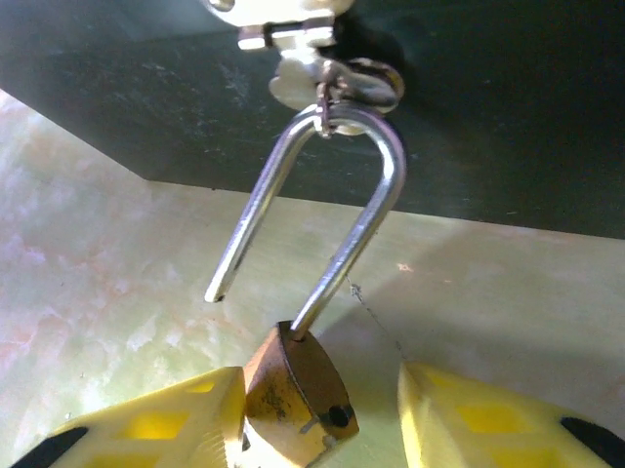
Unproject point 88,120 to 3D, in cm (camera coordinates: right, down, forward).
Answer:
(-7.2, -3.6, 12.0)

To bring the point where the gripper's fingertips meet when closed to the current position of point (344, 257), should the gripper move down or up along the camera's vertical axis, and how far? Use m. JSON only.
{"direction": "up", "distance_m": 0.032}

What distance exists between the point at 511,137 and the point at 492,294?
0.044 m

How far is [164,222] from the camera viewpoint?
0.490ft

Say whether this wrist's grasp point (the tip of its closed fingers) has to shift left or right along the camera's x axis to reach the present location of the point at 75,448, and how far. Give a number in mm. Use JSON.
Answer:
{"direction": "left", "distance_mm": 40}

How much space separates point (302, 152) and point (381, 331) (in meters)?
0.052

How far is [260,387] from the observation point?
88 millimetres

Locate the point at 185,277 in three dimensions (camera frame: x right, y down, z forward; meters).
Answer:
(-0.047, 0.015, 0.136)

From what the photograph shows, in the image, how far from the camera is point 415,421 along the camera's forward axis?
0.246 ft

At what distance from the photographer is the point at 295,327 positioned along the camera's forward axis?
3.48 inches

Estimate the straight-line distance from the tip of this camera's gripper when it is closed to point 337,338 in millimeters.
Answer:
16

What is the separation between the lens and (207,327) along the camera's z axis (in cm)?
12.5

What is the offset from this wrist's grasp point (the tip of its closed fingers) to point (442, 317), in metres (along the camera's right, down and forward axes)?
(0.031, -0.015, 0.005)

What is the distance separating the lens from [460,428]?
0.062 metres

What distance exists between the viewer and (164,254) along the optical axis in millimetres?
143

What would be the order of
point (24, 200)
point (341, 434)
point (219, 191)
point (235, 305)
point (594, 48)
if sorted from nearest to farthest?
point (594, 48)
point (341, 434)
point (235, 305)
point (219, 191)
point (24, 200)

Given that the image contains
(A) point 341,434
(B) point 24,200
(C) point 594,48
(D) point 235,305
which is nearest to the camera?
(C) point 594,48

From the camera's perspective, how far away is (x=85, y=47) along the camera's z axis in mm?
81

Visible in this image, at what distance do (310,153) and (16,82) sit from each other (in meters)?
0.091

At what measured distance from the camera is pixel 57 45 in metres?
0.085

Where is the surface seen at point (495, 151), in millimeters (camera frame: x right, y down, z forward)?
(34, -16, 71)

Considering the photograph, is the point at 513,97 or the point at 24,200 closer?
the point at 513,97

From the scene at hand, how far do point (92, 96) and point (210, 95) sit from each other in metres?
0.045

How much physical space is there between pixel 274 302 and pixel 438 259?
0.051 m

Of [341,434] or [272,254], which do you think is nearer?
[341,434]

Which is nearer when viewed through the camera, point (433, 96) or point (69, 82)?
point (433, 96)

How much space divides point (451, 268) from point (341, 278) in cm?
3.8
